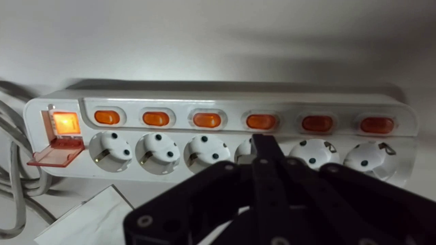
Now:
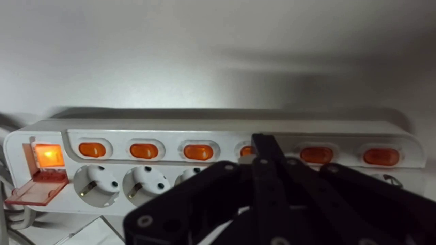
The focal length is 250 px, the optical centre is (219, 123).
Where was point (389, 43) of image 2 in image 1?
[390, 19]
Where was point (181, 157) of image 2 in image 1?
[190, 125]
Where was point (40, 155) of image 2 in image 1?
[58, 123]
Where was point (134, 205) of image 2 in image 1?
[146, 171]
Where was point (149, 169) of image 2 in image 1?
[159, 138]
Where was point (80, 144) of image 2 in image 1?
[96, 112]
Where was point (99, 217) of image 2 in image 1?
[110, 185]
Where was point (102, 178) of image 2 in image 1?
[114, 146]
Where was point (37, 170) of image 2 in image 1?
[54, 138]
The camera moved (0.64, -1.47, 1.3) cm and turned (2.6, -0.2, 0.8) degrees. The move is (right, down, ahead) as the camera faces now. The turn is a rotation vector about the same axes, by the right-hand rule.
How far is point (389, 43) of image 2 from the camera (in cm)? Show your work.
Same point in image 1: (390, 19)
Lens distortion: small
With the camera's turn undone = (390, 19) rotated by (-2.6, 0.2, -0.8) degrees = (387, 30)
Shift in y = 30 − 43 = -13 px
Pixels from centre = 30 − 123 = -93 px
Depth = (focal length × move down − pixels from centre × move ahead) / shift = (250 × (-1.47) − (-93) × 1.3) / (-13) = (-367.5 − (-120.9)) / (-13) = -246.6 / (-13) = 19.0 cm
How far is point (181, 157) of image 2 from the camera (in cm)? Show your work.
Same point in image 1: (190, 125)
Lens distortion: small
With the camera's turn undone = (190, 125) rotated by (-2.6, 0.2, -0.8) degrees = (191, 137)
Shift in y = 137 − 157 = -20 px
Pixels from centre = 137 − 123 = 14 px
Depth = (focal length × move down − pixels from centre × move ahead) / shift = (250 × (-1.47) − 14 × 1.3) / (-20) = (-367.5 − 18.2) / (-20) = -385.7 / (-20) = 19.3 cm
